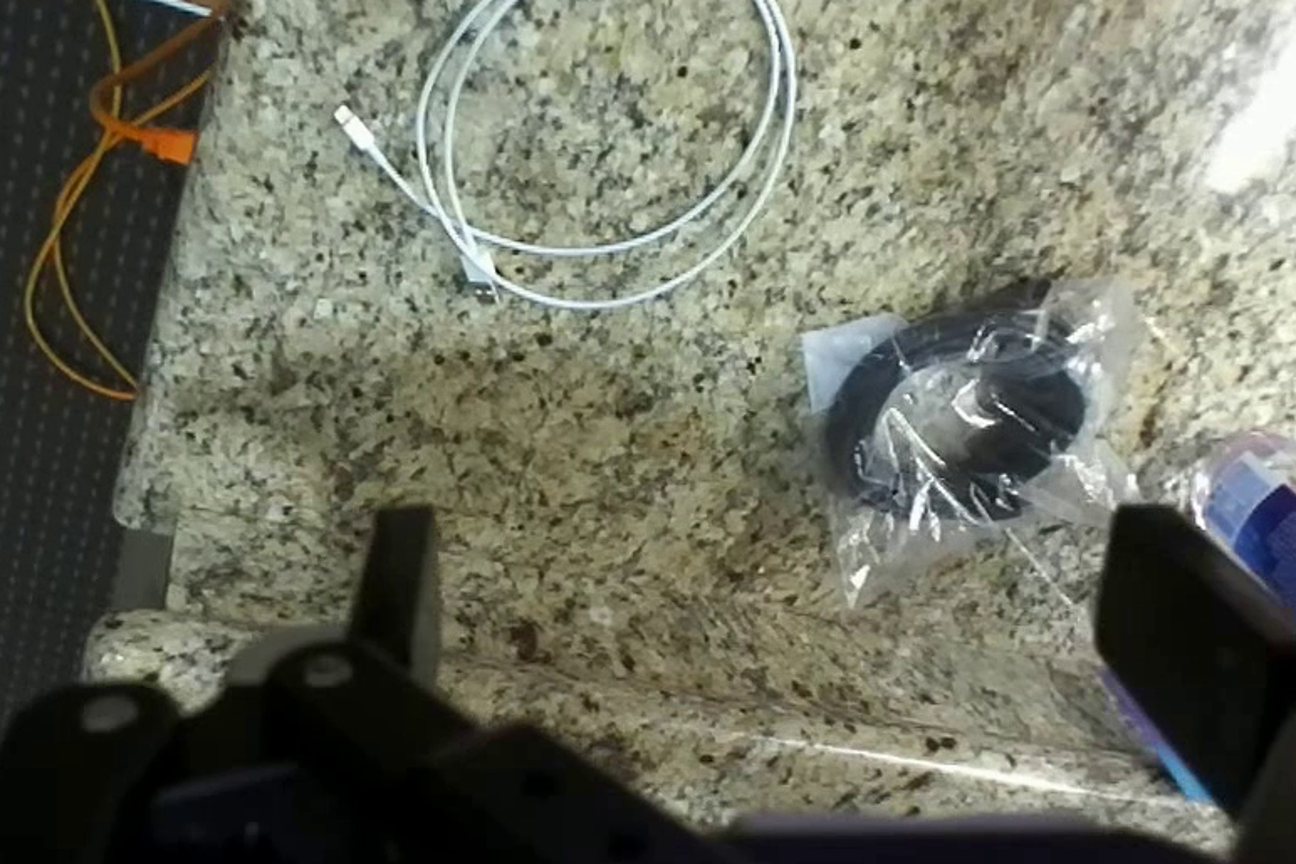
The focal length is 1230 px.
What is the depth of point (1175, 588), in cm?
14.3
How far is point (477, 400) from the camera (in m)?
0.589
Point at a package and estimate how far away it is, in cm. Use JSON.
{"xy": [962, 396], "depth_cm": 63.0}
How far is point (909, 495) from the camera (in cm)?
63.4
